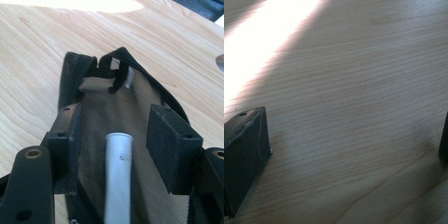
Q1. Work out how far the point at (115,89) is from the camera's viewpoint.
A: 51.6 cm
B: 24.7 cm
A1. B

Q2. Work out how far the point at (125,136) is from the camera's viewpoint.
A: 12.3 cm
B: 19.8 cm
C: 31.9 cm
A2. B

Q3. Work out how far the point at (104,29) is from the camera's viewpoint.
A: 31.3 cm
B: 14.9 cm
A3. A

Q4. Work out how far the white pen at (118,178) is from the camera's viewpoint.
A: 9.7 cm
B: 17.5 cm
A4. B

